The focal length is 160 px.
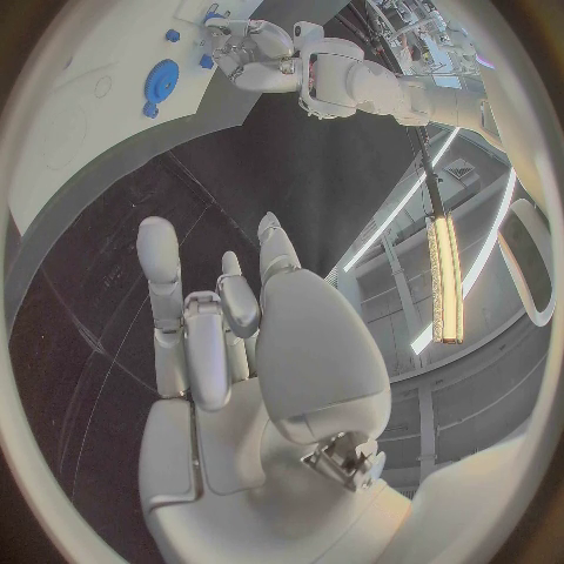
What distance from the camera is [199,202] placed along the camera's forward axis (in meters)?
0.786

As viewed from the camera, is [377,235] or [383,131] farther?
[377,235]

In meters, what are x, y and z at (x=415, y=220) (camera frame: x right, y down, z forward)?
(2.803, -0.983, 2.372)

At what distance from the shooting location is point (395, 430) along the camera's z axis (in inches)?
57.35

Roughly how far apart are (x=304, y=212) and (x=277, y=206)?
203 mm

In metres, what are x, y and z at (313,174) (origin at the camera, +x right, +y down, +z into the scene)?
(0.244, -0.564, 0.941)

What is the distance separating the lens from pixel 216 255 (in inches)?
32.18

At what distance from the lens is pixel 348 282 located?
8.515ft

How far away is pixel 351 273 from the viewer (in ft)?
9.332

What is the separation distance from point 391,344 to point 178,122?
298.7 cm

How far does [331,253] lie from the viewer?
4.307 ft

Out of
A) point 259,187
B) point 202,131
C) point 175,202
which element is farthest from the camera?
point 259,187

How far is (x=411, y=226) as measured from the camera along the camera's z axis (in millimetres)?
2434

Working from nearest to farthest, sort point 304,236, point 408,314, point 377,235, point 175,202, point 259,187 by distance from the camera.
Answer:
point 175,202 → point 259,187 → point 304,236 → point 408,314 → point 377,235

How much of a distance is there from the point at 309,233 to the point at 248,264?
20.65 inches

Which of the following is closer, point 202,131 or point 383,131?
point 202,131

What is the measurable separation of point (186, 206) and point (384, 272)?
307.4 cm

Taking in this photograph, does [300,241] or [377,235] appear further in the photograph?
[377,235]

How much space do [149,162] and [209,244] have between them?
0.496 m

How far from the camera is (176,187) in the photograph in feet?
2.271

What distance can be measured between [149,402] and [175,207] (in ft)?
2.457

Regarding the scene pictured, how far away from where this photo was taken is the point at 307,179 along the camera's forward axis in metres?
0.953

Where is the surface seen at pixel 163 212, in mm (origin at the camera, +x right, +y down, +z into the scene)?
(-556, -274, 640)
